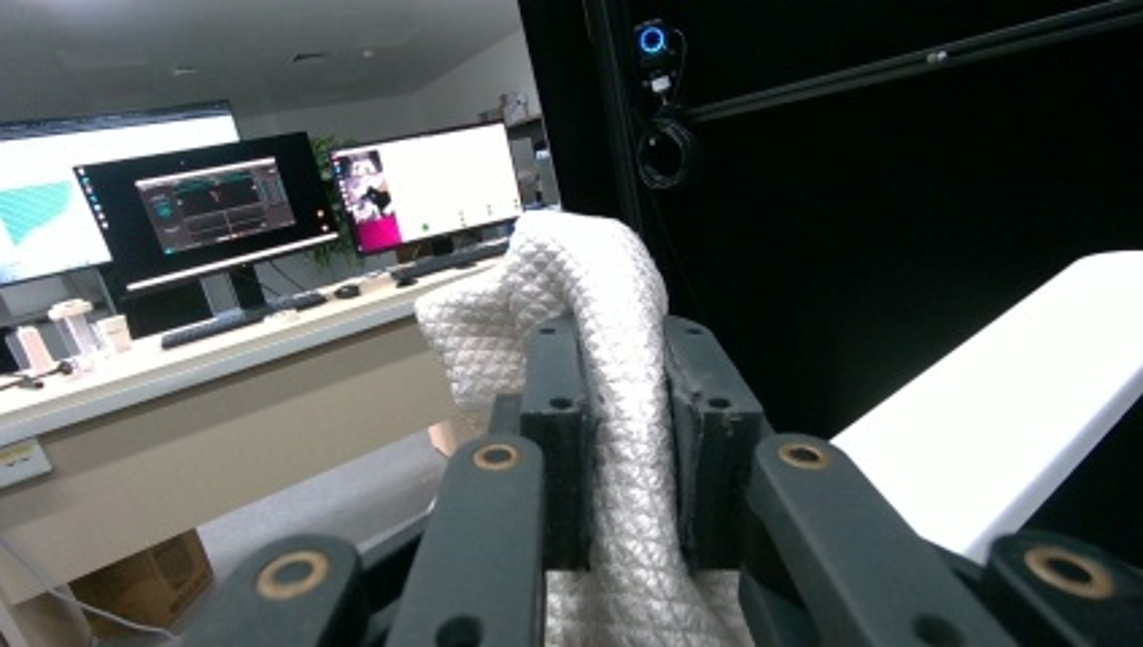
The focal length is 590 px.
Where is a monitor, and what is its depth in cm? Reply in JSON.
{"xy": [427, 184], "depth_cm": 198.0}
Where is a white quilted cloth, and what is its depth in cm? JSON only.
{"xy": [664, 599], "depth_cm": 8.0}
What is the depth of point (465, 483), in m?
0.065
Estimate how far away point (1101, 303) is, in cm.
16.7
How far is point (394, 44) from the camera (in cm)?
552.5
